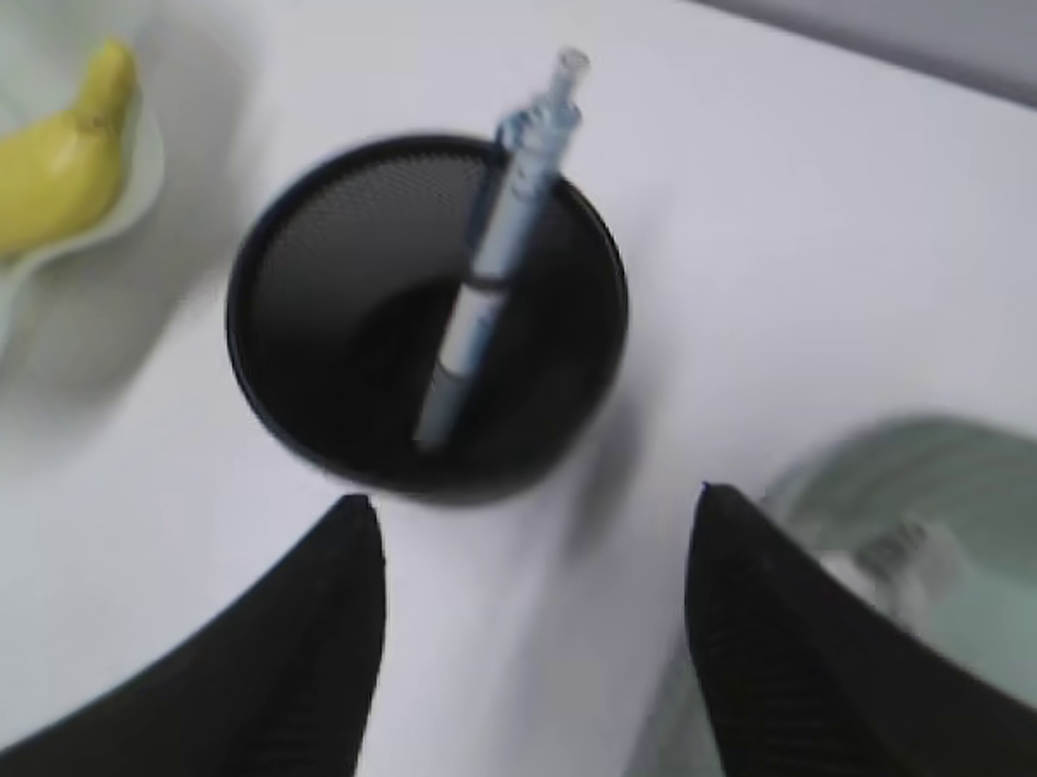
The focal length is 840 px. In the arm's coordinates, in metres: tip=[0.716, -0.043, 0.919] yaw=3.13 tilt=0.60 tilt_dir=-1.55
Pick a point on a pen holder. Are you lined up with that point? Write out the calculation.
Pen holder: at (348, 275)
Where the gripper would land if it went straight down: (543, 544)
Gap right in the image ≈ -0.045 m
Gap up in the image ≈ 0.063 m
Image right, in the arm's axes = (cos(yaw), sin(yaw)) = (cos(3.13), sin(3.13)) = (-1.000, 0.012)
Image up, in the arm's axes = (-sin(yaw), cos(yaw)) = (-0.012, -1.000)
Move = gap right × image right + gap up × image up = -0.045 × (-1.000, 0.012) + 0.063 × (-0.012, -1.000) = (0.044, -0.064) m
New position = tip + move = (0.716, -0.043) + (0.044, -0.064) = (0.760, -0.107) m
Length of the move = √(0.044² + (-0.064)²) = 0.078 m
Lined up (within 0.02 m)? 0.078 ≥ 0.02, so no
